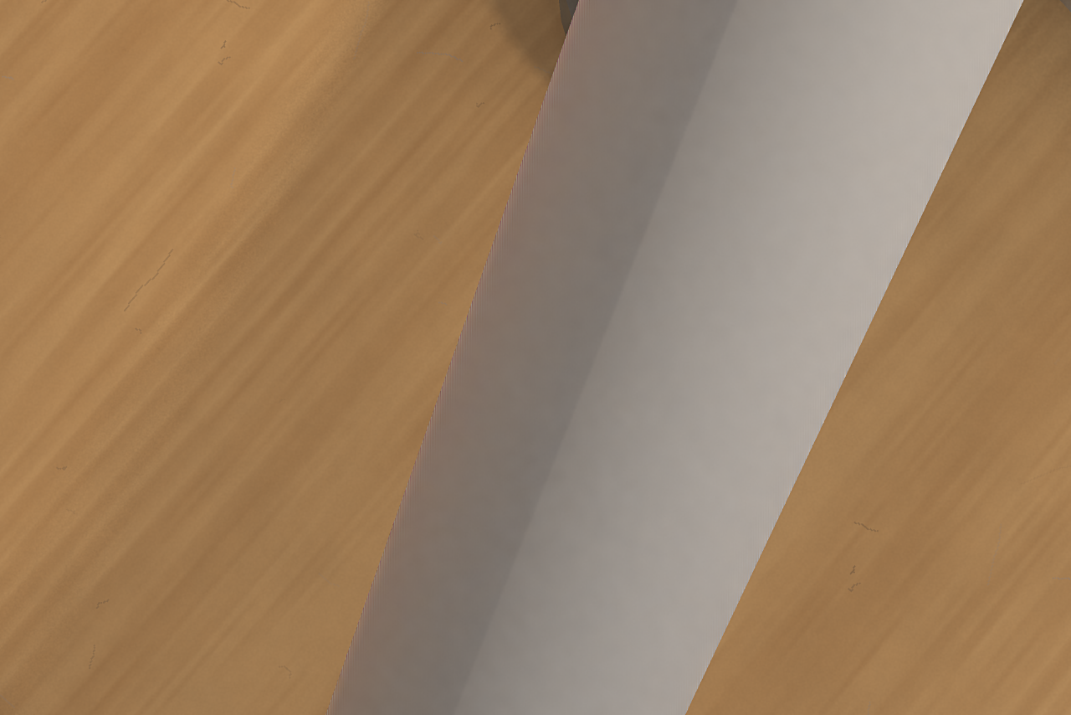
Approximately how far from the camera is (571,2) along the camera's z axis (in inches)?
28.20

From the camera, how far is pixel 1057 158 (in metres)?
0.743

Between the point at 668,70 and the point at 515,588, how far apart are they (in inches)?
3.95

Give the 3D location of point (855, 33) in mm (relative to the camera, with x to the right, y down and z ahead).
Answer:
(44, -44, 382)

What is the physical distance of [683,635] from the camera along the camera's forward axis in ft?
1.524

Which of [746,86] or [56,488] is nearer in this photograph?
[746,86]

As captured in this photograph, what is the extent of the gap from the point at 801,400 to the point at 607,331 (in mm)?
35

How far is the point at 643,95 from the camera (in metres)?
0.400

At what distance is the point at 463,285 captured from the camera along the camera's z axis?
736 millimetres

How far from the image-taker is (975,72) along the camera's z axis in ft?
1.311

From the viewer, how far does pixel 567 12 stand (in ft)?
2.372

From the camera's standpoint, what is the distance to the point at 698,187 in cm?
40.2

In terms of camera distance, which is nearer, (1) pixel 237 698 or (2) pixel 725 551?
(2) pixel 725 551

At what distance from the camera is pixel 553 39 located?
2.453 feet

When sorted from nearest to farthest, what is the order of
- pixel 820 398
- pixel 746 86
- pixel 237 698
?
pixel 746 86, pixel 820 398, pixel 237 698

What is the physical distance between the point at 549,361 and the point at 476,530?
0.126ft

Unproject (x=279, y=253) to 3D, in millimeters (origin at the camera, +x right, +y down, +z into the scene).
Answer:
(-68, -28, 737)

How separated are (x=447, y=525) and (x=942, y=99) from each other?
0.115m

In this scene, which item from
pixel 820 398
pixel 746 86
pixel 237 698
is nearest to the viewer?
pixel 746 86

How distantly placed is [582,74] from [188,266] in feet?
1.113

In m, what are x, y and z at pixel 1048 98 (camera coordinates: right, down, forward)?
(0.138, -0.069, 0.746)

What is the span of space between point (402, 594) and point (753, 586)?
259 millimetres

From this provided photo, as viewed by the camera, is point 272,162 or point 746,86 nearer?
point 746,86
